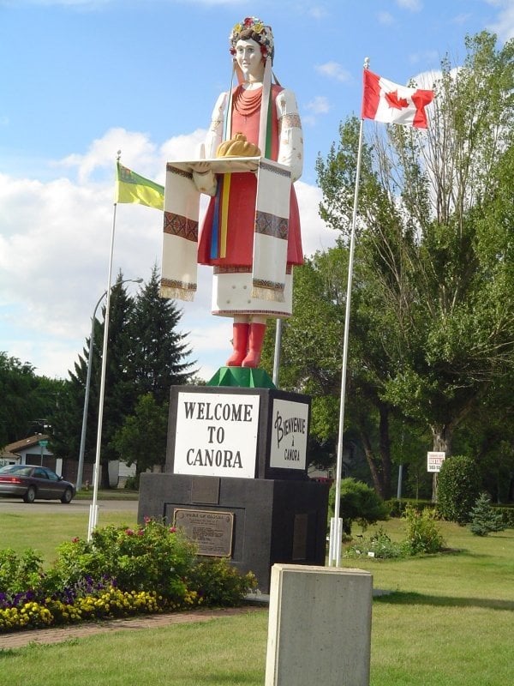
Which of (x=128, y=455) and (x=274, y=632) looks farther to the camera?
(x=128, y=455)

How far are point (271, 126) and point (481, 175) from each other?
23.1 metres

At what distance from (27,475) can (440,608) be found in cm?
2331

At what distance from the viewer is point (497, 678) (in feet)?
25.4

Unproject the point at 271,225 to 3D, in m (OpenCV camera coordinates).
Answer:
(0.17, -1.43, 12.71)

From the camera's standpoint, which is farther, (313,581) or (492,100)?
(492,100)

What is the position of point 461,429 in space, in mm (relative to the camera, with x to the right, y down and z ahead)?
(9011, 3797, 45688)

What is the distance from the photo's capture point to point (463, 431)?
49.3m

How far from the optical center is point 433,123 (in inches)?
1409

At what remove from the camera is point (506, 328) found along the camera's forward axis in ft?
111

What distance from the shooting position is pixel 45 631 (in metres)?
9.17

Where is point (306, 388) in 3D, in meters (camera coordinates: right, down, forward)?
(2.11, 1.93, 44.38)

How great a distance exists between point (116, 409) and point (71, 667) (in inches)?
1915

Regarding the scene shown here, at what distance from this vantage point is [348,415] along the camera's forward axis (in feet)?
157

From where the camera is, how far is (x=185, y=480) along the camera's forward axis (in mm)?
12750

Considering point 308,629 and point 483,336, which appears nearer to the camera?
point 308,629

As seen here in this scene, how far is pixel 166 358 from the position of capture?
2206 inches

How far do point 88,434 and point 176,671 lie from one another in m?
50.5

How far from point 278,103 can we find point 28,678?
852cm

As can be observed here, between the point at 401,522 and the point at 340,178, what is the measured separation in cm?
1284

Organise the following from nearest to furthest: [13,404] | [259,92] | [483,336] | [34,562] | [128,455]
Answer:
1. [34,562]
2. [259,92]
3. [483,336]
4. [128,455]
5. [13,404]

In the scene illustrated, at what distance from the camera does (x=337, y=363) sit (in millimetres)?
40062

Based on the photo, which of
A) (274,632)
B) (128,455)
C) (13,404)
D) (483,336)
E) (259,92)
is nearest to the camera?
(274,632)
